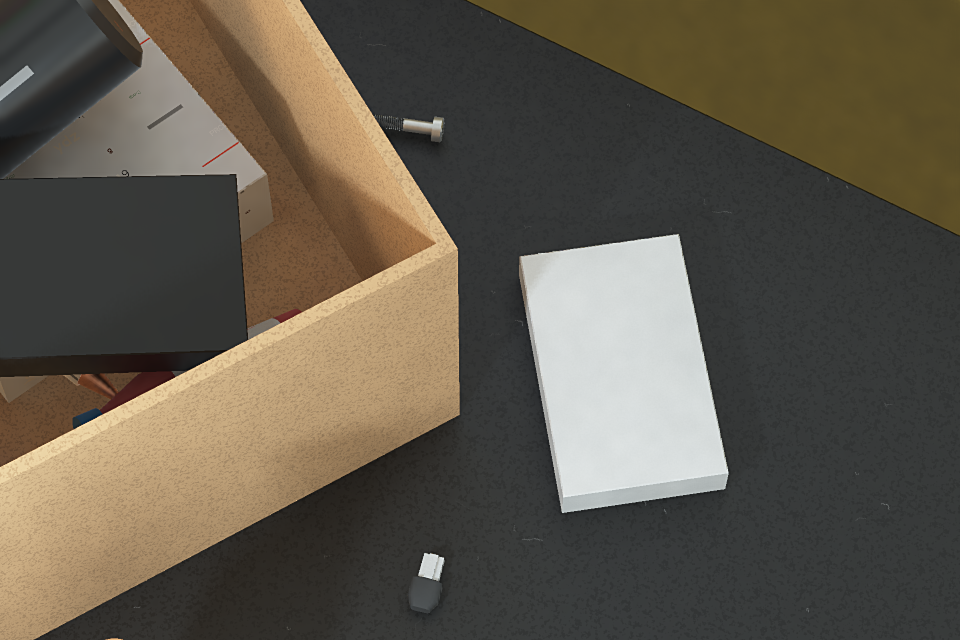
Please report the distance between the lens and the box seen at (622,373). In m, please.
Around 1.64 meters.
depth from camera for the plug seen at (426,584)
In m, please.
Around 1.60 meters.
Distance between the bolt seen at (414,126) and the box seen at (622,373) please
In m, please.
Around 0.21 meters.
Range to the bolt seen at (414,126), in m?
Around 1.72 meters.
